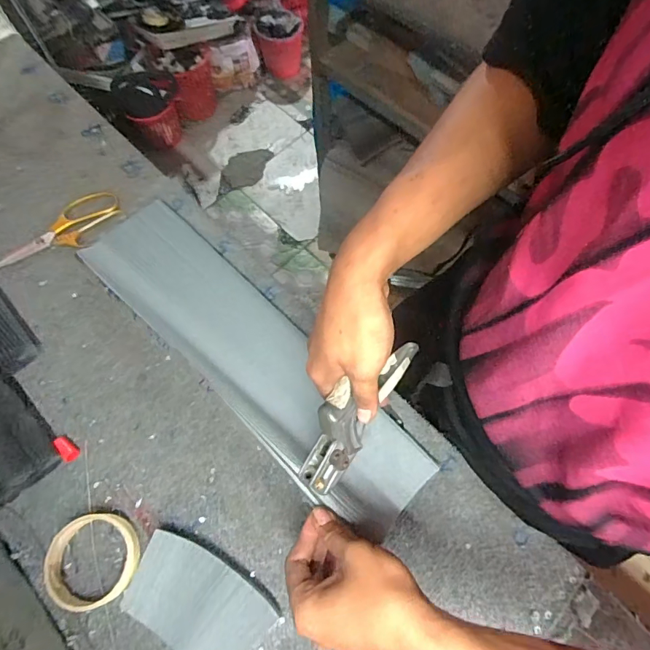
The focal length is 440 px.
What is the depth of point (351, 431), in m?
0.390
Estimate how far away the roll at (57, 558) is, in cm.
45.0
